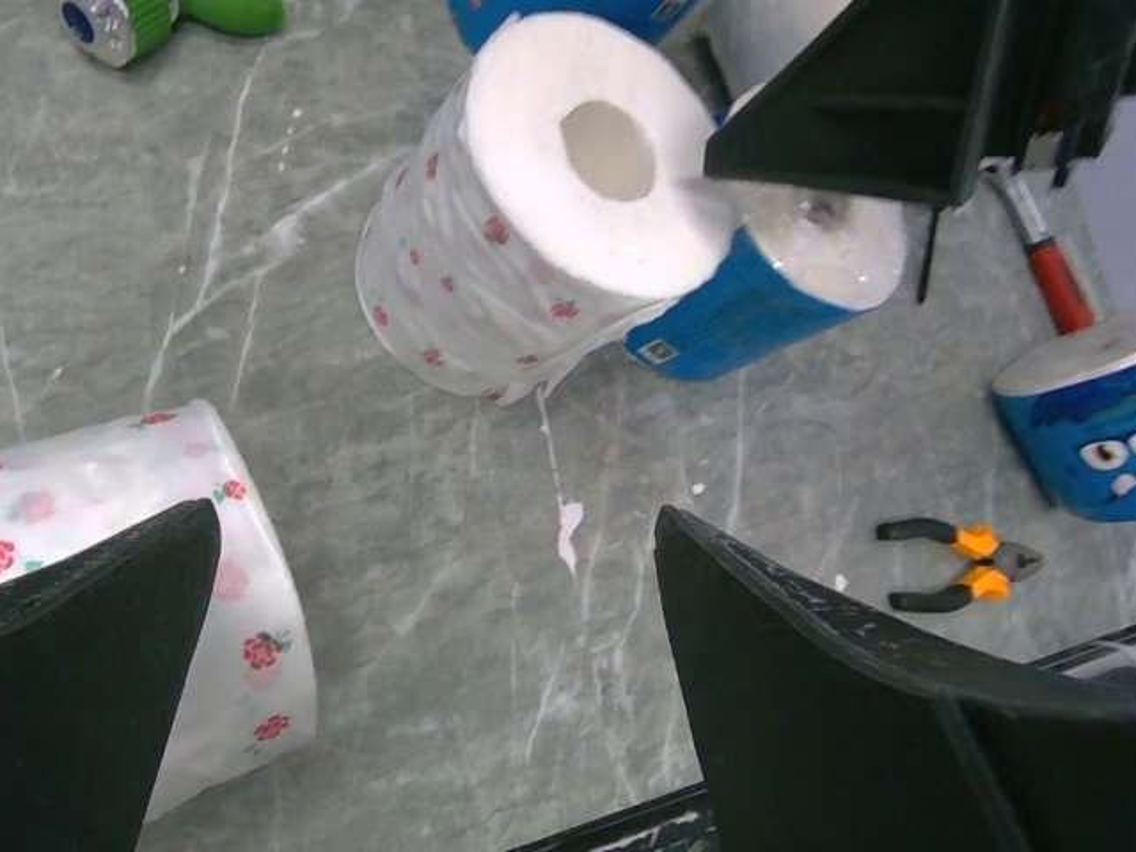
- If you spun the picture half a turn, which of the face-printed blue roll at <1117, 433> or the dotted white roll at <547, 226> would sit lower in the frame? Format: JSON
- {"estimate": "the dotted white roll"}
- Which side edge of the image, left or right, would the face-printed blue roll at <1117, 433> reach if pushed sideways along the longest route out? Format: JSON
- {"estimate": "left"}
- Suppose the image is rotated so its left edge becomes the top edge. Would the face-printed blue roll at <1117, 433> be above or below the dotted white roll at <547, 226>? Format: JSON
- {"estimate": "below"}
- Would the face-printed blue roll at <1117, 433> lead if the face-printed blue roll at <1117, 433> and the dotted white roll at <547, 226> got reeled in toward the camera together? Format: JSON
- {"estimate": "no"}
